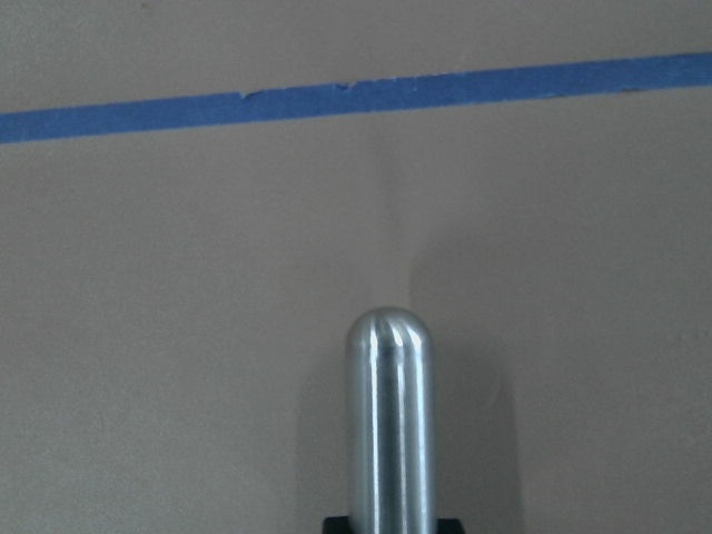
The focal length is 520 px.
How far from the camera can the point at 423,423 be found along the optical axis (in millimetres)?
151

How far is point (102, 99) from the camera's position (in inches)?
6.65

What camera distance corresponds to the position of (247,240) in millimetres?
172

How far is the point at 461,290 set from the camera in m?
0.168

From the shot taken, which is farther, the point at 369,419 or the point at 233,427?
the point at 233,427

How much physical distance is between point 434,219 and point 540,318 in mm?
47

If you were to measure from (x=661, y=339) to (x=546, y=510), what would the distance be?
0.226ft

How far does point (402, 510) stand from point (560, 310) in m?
0.079

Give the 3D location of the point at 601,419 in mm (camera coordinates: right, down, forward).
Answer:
(81, 50, 172)

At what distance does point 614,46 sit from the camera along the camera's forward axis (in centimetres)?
15.7

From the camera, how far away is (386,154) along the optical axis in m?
0.165

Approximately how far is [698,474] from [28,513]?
0.238 metres

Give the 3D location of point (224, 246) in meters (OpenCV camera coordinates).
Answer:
(-0.044, -0.008, 0.173)

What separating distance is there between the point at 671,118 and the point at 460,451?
125 millimetres

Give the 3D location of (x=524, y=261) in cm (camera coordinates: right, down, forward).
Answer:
(5.4, -0.3, 16.5)

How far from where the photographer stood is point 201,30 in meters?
0.164

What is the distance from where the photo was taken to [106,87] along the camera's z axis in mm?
168

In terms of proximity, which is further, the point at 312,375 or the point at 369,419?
the point at 312,375

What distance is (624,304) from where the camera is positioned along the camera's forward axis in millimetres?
166

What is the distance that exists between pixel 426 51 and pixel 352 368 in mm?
101

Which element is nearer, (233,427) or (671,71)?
(671,71)
